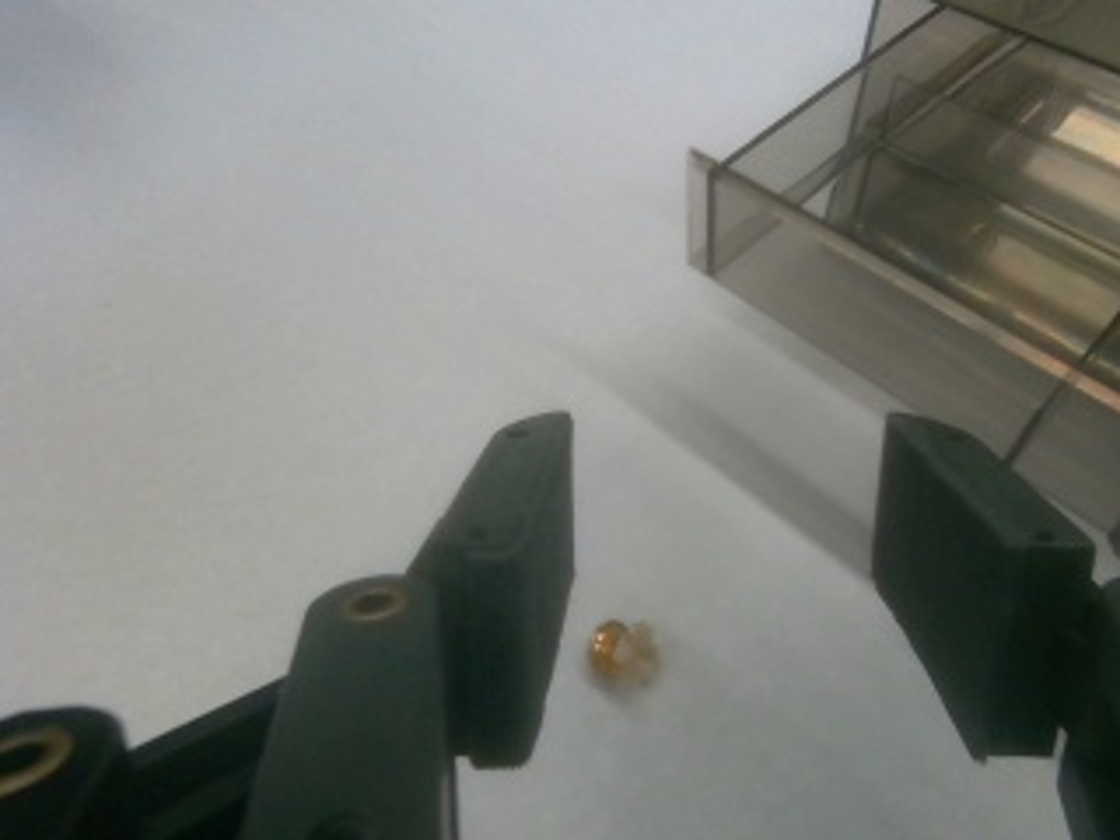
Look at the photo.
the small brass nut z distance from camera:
0.148 meters
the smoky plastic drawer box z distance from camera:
0.173 meters
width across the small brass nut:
0.014 meters
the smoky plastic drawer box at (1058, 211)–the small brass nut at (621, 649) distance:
0.137 meters
